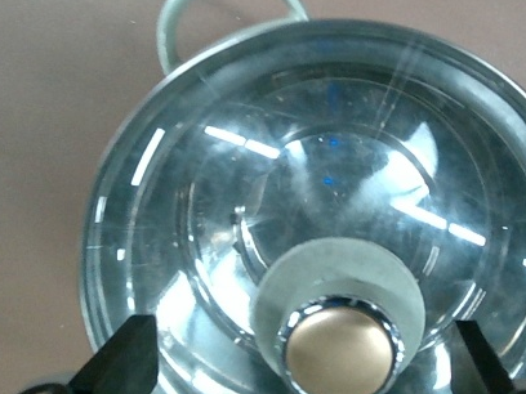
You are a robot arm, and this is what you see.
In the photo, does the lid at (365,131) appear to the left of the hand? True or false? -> False
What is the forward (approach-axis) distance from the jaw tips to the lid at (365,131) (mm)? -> Around 120 millimetres forward.
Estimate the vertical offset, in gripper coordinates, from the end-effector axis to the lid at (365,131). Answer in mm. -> Shift 66 millimetres up.
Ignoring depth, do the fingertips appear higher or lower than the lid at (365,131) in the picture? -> The fingertips are lower in the picture.
